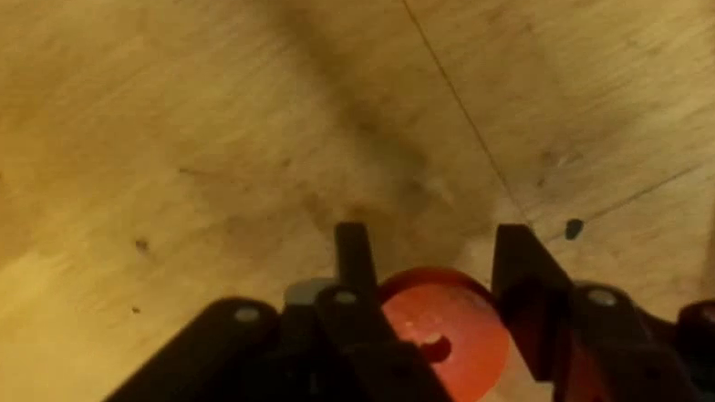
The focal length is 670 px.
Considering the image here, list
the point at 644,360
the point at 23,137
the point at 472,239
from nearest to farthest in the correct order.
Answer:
the point at 644,360 → the point at 23,137 → the point at 472,239

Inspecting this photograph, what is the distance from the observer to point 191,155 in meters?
0.18

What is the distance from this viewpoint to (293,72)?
0.558ft

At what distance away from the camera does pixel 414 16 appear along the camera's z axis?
0.17m

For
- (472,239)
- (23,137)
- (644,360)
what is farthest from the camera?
(472,239)

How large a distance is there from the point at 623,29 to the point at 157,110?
0.12 meters

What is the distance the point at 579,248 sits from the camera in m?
0.20

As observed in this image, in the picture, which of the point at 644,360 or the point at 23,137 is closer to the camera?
the point at 644,360

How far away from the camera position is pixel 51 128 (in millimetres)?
173

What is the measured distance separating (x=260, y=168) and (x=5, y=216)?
0.07m

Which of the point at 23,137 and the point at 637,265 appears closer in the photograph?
the point at 23,137

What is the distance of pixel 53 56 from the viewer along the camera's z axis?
165 millimetres

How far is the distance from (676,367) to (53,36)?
0.499 ft

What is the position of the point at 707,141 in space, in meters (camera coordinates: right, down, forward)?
(0.093, -0.016, 0.184)

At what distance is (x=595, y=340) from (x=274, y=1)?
0.10 metres

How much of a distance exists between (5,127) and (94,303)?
58 mm

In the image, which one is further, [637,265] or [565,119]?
[637,265]

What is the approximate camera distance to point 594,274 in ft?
0.66

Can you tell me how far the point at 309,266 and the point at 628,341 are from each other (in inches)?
4.02

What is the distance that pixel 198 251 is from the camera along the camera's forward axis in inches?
7.52

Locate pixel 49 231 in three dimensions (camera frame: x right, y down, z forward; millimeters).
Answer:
(-88, 9, 186)

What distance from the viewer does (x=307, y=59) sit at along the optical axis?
0.553 ft

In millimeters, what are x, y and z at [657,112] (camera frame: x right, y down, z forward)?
(78, -23, 180)
